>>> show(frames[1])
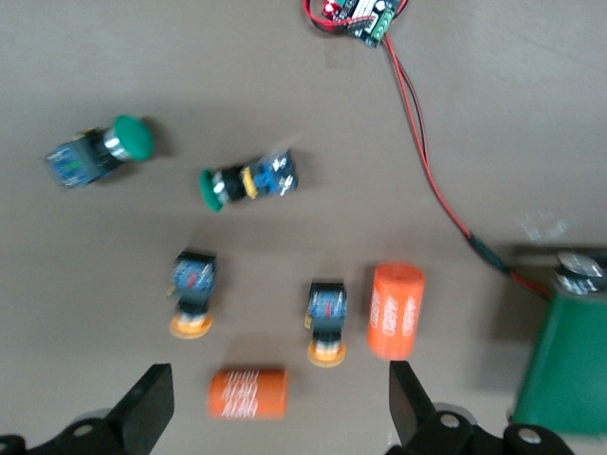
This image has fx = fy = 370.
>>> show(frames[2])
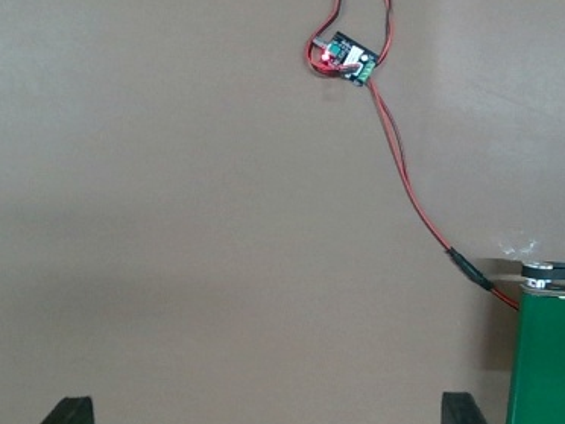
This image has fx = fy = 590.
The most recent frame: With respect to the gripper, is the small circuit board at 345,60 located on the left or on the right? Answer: Right.
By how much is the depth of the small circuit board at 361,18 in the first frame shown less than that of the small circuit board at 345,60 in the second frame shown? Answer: 301 millimeters.
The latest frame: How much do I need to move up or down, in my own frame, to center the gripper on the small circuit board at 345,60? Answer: Up by 148 millimeters.
